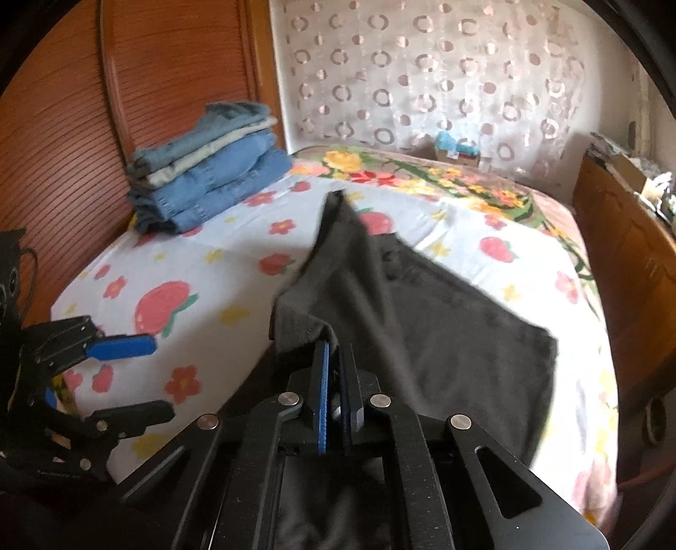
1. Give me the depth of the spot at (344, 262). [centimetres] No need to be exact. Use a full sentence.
The spot at (344, 262) appears at a camera distance of 21 centimeters.
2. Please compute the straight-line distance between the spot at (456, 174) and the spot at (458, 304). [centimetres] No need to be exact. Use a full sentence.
The actual distance between the spot at (456, 174) and the spot at (458, 304) is close to 111 centimeters.
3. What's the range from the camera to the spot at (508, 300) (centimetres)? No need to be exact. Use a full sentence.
The distance between the lens and the spot at (508, 300) is 21 centimeters.
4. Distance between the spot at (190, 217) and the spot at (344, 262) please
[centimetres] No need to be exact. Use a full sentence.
In the real scene, the spot at (190, 217) and the spot at (344, 262) are separated by 24 centimeters, point to point.
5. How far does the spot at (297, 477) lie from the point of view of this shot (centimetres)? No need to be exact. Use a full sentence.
The spot at (297, 477) sits 12 centimeters from the camera.
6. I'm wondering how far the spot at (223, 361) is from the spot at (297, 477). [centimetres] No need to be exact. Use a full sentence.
Going straight from the spot at (297, 477) to the spot at (223, 361) covers 11 centimeters.
